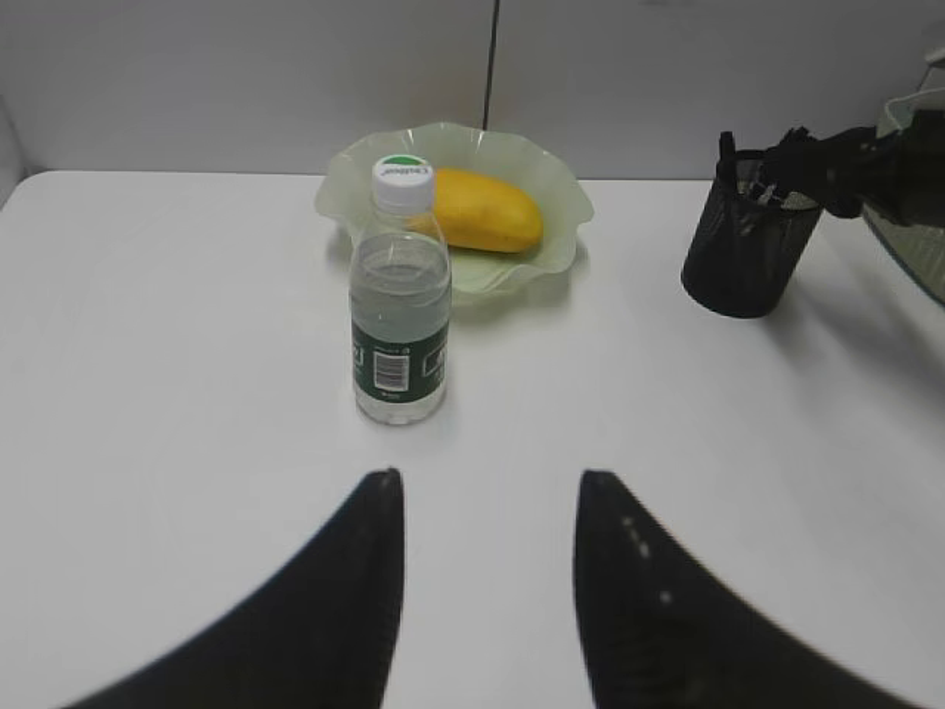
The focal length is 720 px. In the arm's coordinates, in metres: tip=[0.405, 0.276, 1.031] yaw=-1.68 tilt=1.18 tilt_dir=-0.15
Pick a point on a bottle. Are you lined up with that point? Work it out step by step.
Bottle: at (400, 316)
Spot straight below the gripper: below the picture
Offset right in the picture ≈ -0.028 m
Offset up in the picture ≈ 0.232 m
Picture right, in the arm's axes = (cos(yaw), sin(yaw)) = (cos(-1.68), sin(-1.68)) = (-0.109, -0.994)
Picture up, in the arm's axes = (-sin(yaw), cos(yaw)) = (0.994, -0.109)
Move = offset right × picture right + offset up × picture up = -0.028 × (-0.109, -0.994) + 0.232 × (0.994, -0.109) = (0.234, 0.003) m
Target = tip + move = (0.405, 0.276) + (0.234, 0.003) = (0.639, 0.279) m
Length of the move = √(0.234² + 0.003²) = 0.234 m
Lined up (within 0.02 m)? 0.234 ≥ 0.02, so no
